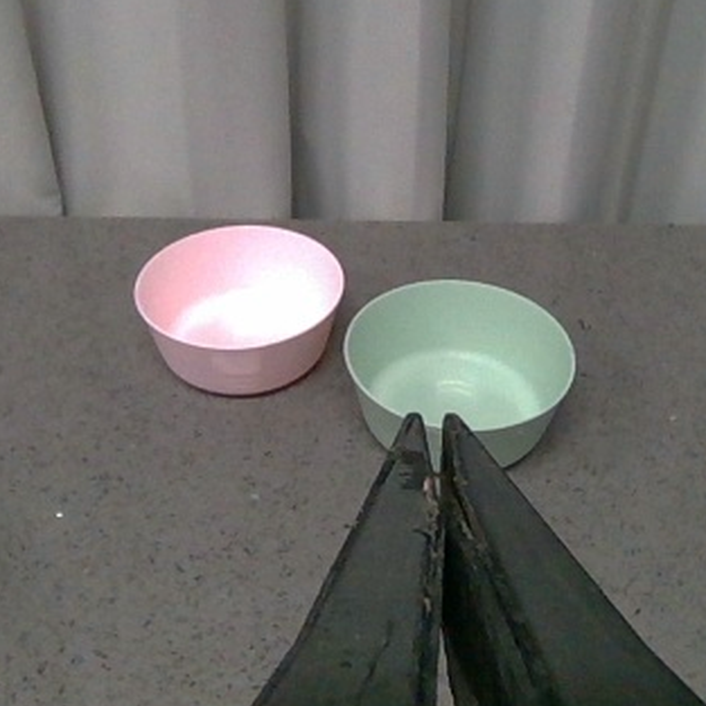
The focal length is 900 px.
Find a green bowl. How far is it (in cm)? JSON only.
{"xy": [440, 348], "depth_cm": 52.8}
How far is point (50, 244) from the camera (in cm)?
64.3
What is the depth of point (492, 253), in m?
0.637
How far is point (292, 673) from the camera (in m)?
0.064
